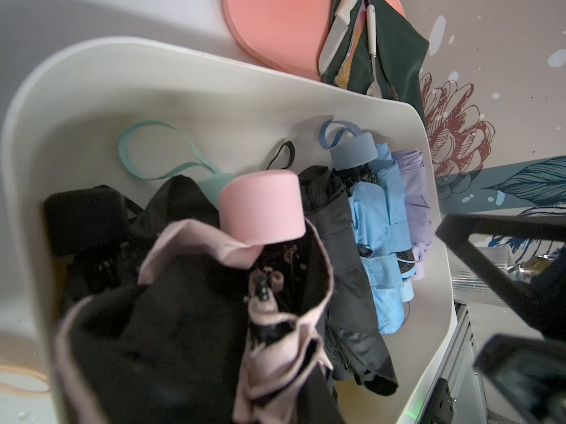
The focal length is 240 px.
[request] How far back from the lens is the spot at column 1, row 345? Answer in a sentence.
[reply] In camera coordinates, the spot at column 1, row 345 has a depth of 112 millimeters.
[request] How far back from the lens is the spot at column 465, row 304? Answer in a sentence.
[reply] In camera coordinates, the spot at column 465, row 304 has a depth of 609 millimeters.
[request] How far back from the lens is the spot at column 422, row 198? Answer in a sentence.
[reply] In camera coordinates, the spot at column 422, row 198 has a depth of 285 millimeters.
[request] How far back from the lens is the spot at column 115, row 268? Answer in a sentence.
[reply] In camera coordinates, the spot at column 115, row 268 has a depth of 93 millimeters.
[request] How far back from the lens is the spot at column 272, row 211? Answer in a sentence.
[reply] In camera coordinates, the spot at column 272, row 211 has a depth of 83 millimeters.
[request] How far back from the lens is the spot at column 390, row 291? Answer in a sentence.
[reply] In camera coordinates, the spot at column 390, row 291 has a depth of 239 millimeters.
